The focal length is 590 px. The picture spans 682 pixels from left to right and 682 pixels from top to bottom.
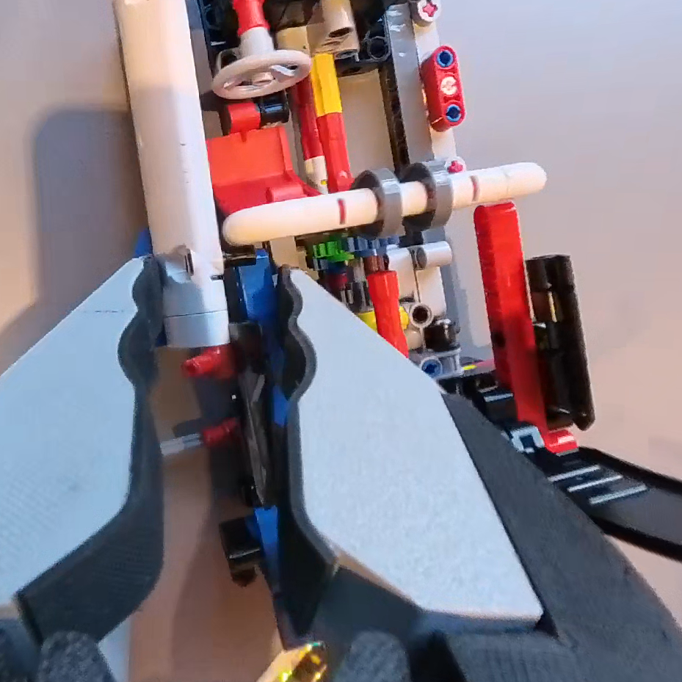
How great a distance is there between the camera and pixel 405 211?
0.139 m

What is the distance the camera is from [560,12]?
0.716 feet

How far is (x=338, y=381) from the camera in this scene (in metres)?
0.099

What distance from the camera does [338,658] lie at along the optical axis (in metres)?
0.206

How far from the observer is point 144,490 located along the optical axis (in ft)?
0.244

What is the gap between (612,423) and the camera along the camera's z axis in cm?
24.0
